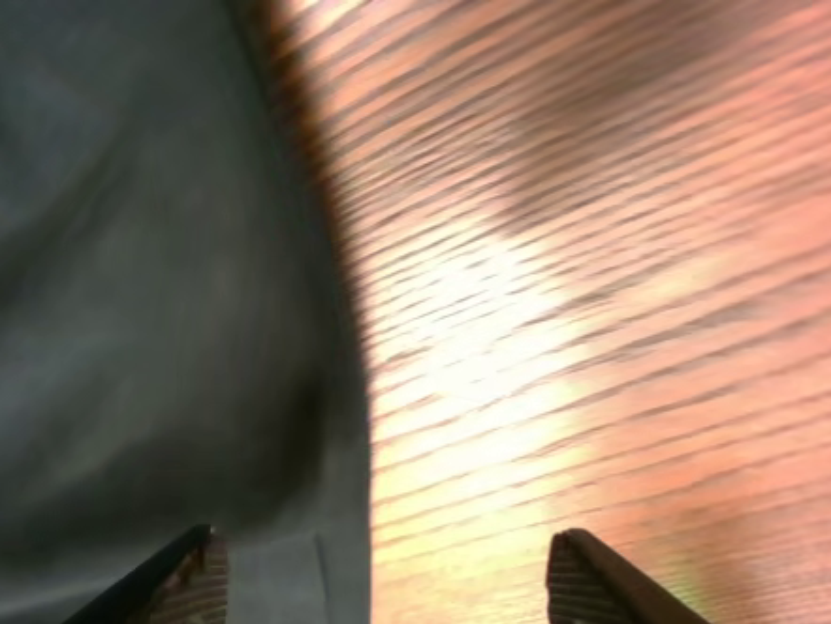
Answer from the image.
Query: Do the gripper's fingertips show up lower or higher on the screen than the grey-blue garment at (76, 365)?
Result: Lower
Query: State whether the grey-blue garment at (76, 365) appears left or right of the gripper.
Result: Left
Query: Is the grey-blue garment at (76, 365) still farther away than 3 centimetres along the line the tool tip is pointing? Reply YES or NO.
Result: YES
